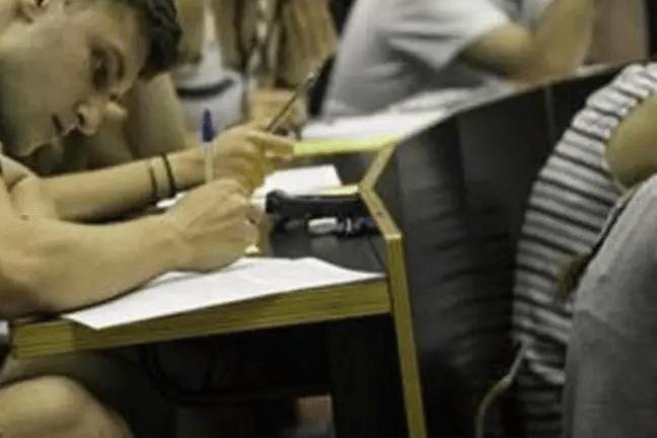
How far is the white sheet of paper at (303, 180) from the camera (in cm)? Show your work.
Edges: (254, 192), (341, 181)
True span ~ 10.8 cm
Span in the image = sqrt((341 - 254)**2 + (192 - 181)**2) = 88 px
Focal length ~ 4390 px
Depth = focal length * true span / span in the image = 4390 * 10.8 / 88 = 538.8 cm
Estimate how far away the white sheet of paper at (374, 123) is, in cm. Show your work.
Edges: (305, 127), (431, 125)
True span ~ 18.8 cm
Span in the image = sqrt((431 - 305)**2 + (127 - 125)**2) = 126 px
Depth = focal length * true span / span in the image = 4390 * 18.8 / 126 = 655.0 cm
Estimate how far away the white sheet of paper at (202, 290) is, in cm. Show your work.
Edges: (61, 316), (339, 265)
True span ~ 27.1 cm
Span in the image = sqrt((339 - 61)**2 + (316 - 265)**2) = 283 px
Depth = focal length * true span / span in the image = 4390 * 27.1 / 283 = 420.4 cm
